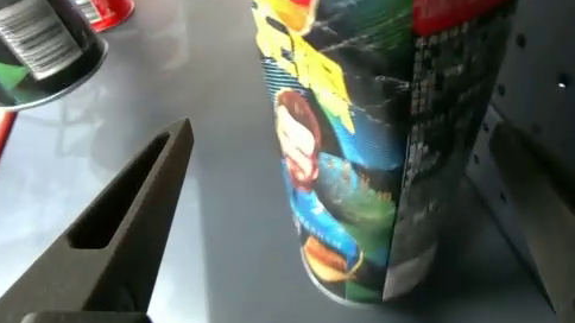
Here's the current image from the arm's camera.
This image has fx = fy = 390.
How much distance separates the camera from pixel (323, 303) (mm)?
186
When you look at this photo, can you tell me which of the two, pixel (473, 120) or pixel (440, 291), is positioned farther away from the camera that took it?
pixel (440, 291)
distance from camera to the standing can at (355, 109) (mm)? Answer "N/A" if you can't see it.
84
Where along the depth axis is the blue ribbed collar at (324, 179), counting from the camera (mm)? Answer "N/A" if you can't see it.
N/A
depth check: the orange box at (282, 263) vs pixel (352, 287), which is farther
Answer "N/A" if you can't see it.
N/A
